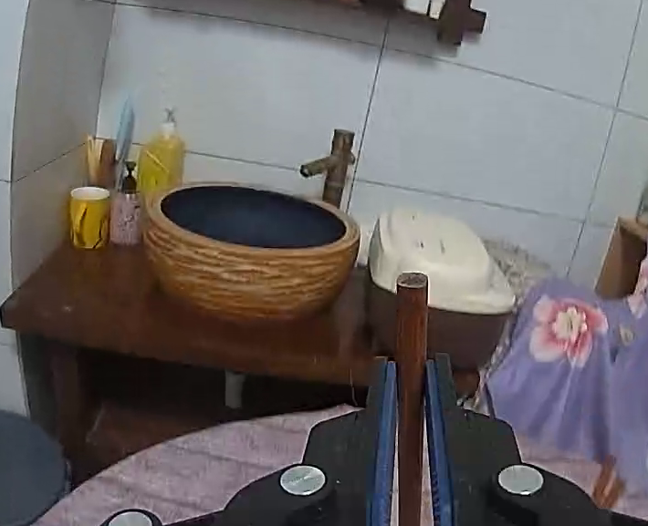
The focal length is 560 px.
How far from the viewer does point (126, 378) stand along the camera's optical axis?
113.4cm

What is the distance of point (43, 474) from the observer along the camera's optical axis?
0.818 meters

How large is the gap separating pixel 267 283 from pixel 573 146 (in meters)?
0.837

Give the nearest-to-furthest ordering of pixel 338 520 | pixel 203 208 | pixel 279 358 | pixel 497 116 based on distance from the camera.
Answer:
pixel 338 520
pixel 279 358
pixel 203 208
pixel 497 116

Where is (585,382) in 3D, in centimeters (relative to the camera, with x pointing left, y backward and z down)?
(-43.0, -84.9, 20.7)

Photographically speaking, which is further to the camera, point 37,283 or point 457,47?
point 457,47

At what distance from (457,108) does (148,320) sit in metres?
0.788

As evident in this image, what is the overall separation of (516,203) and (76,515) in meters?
1.133

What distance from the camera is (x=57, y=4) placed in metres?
0.787

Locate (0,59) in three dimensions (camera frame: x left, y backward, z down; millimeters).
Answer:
(510, -717, -296)

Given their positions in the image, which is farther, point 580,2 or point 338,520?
point 580,2

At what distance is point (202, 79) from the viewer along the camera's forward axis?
1.132 metres

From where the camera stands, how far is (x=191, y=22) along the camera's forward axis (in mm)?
1086

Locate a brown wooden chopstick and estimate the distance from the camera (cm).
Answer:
[410, 493], 12.4 cm

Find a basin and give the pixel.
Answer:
(254, 246)

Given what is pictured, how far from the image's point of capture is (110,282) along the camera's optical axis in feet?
3.119

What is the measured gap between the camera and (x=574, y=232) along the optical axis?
1.306 metres

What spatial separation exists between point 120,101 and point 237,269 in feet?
1.879

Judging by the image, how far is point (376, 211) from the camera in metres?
1.261
